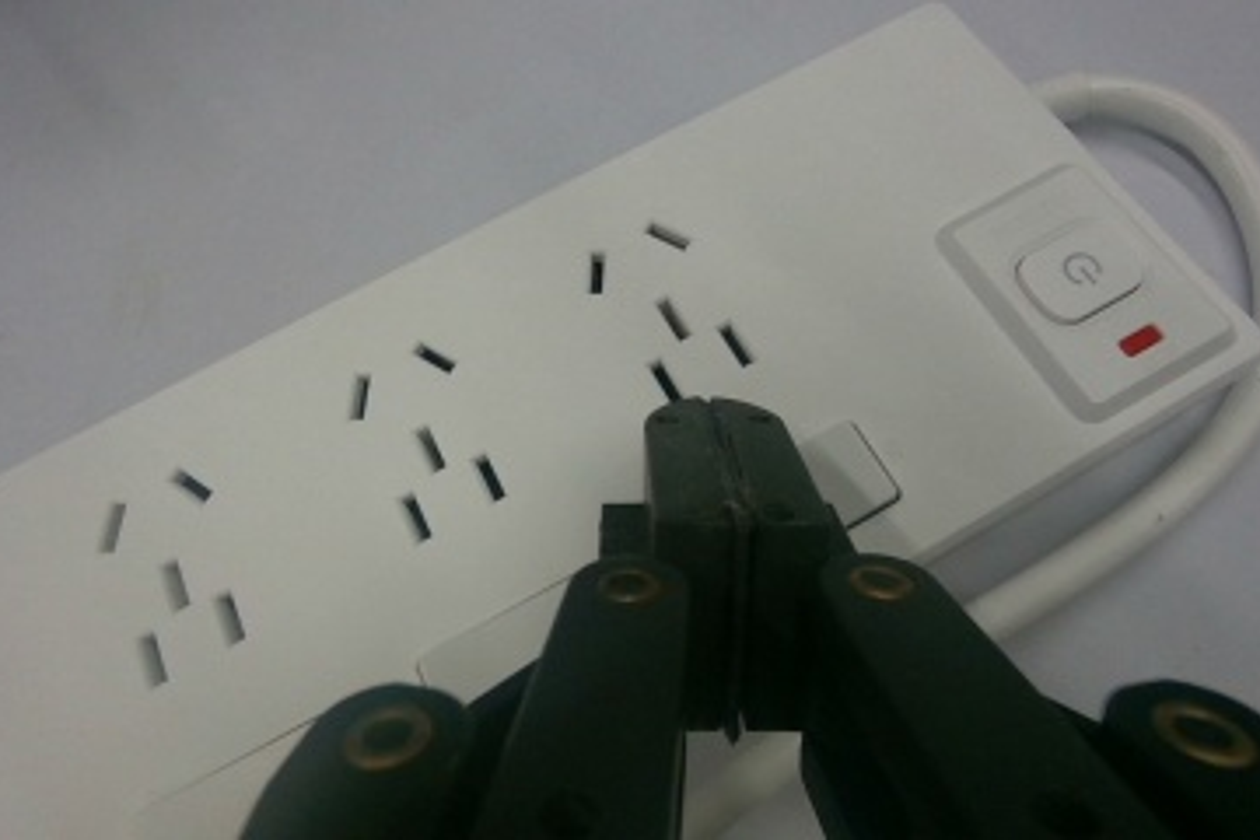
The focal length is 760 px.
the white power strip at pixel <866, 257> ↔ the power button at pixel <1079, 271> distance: 3 centimeters
